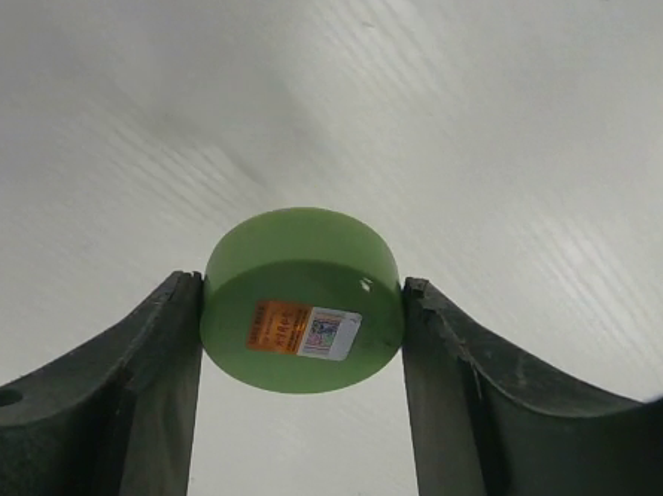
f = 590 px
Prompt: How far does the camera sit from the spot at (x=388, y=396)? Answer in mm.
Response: 259mm.

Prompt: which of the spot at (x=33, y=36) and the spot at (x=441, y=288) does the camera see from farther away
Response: The spot at (x=441, y=288).

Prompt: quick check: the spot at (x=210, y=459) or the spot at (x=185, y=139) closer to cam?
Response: The spot at (x=185, y=139).

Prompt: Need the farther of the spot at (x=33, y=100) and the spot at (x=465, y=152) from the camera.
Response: The spot at (x=465, y=152).

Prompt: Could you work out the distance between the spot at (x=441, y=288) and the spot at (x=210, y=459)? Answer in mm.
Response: 129mm.

